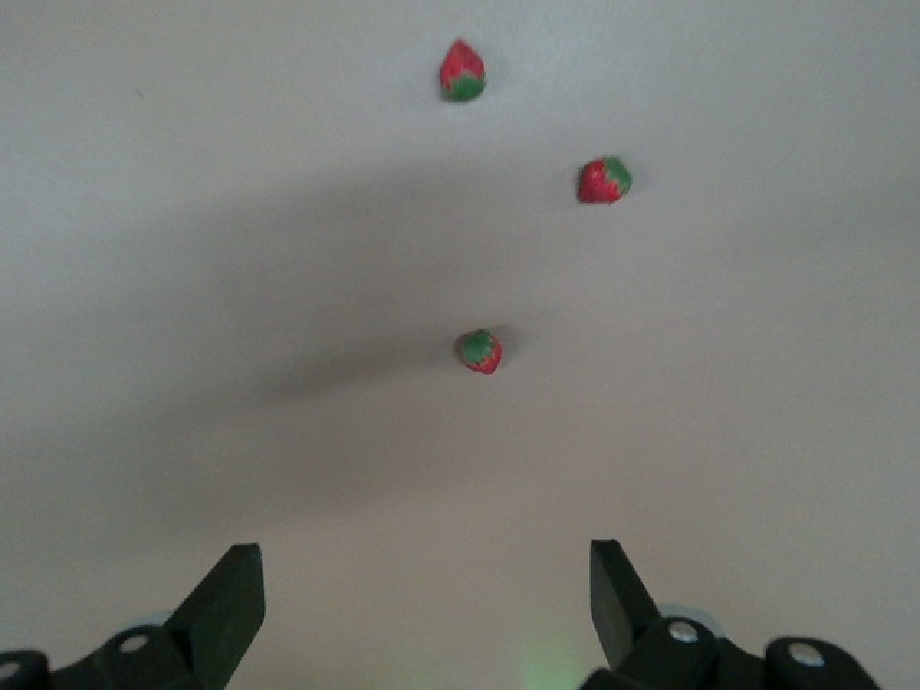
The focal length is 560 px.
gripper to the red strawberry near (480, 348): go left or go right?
Hmm, right.
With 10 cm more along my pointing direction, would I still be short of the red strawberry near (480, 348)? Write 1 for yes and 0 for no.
1
